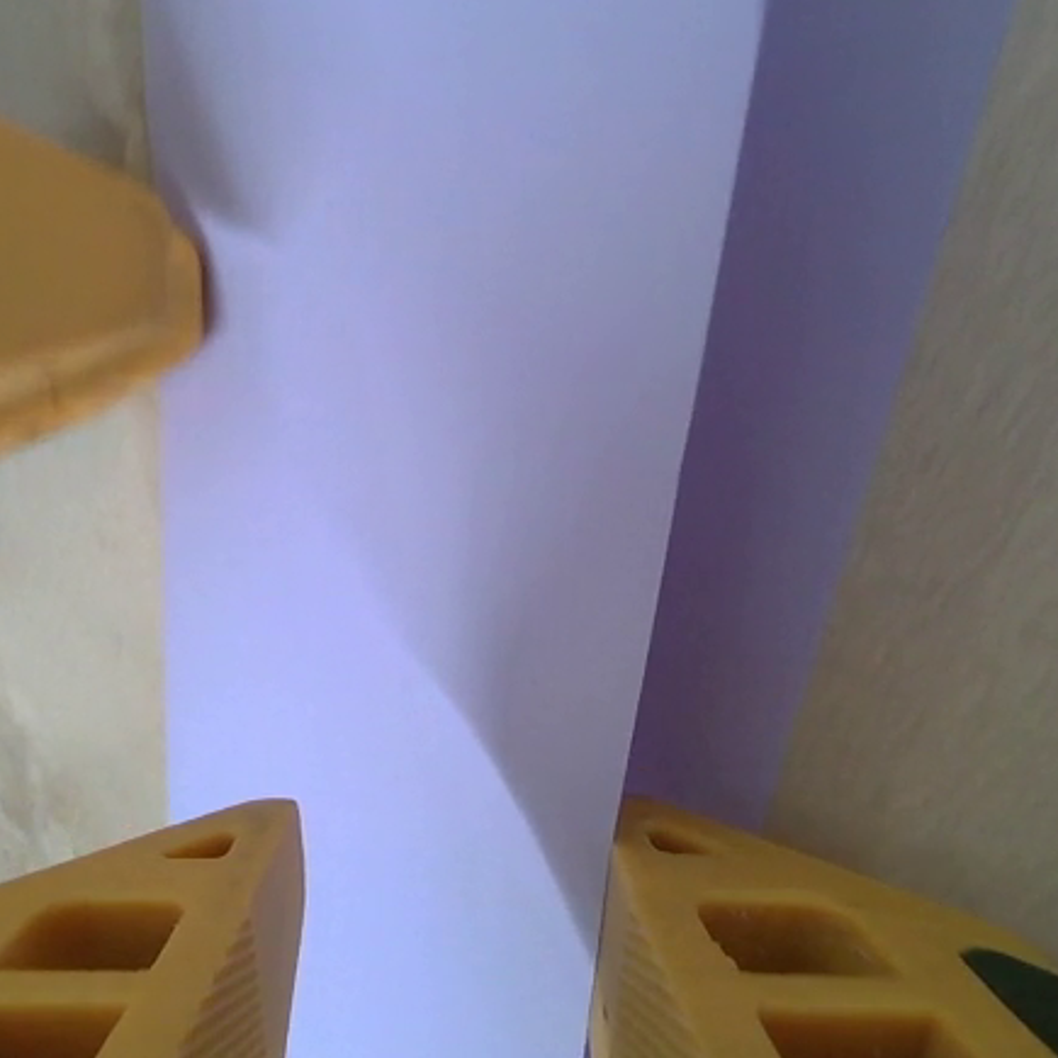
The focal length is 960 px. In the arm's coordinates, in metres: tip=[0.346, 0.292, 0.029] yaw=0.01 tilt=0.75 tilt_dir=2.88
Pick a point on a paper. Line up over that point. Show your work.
Paper: at (446, 139)
Going straight down, the gripper lands at: (543, 770)
Offset right in the image: about -0.013 m
Offset up in the image: about 0.066 m
Image right, in the arm's axes = (cos(yaw), sin(yaw)) = (cos(0.01), sin(0.01)) = (1.000, 0.010)
Image up, in the arm's axes = (-sin(yaw), cos(yaw)) = (-0.010, 1.000)
Move = offset right * image right + offset up * image up = -0.013 * (1.000, 0.010) + 0.066 * (-0.010, 1.000) = (-0.014, 0.066) m
Goal = tip + move = (0.346, 0.292) + (-0.014, 0.066) = (0.332, 0.358) m
Length of the move = sqrt((-0.014)^2 + 0.066^2) = 0.067 m
Lined up before the move (within 0.02 m)? 0.067 >= 0.02, so no
